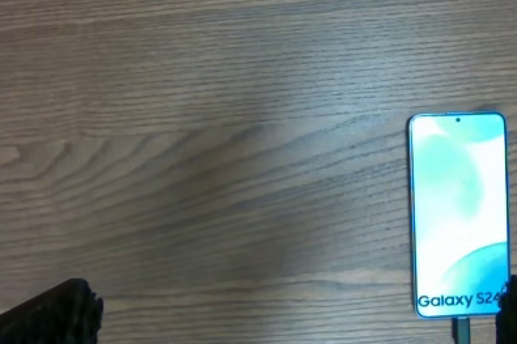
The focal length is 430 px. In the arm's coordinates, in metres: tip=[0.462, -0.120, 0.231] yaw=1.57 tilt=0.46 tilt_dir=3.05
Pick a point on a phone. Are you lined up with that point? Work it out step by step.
Phone: at (457, 139)
Where the gripper would land: (287, 198)
Error right in the image ≈ 0.130 m
Error up in the image ≈ 0.047 m
Image right, in the arm's axes = (cos(yaw), sin(yaw)) = (cos(1.57), sin(1.57)) = (0.001, 1.000)
Image up, in the arm's axes = (-sin(yaw), cos(yaw)) = (-1.000, 0.001)
Move = error right × image right + error up × image up = 0.130 × (0.001, 1.000) + 0.047 × (-1.000, 0.001) = (-0.047, 0.130) m
New position = tip + move = (0.462, -0.120) + (-0.047, 0.130) = (0.415, 0.010) m
Length of the move = √((-0.047)² + 0.130²) = 0.138 m
Lined up (within 0.02 m)? 0.138 ≥ 0.02, so no
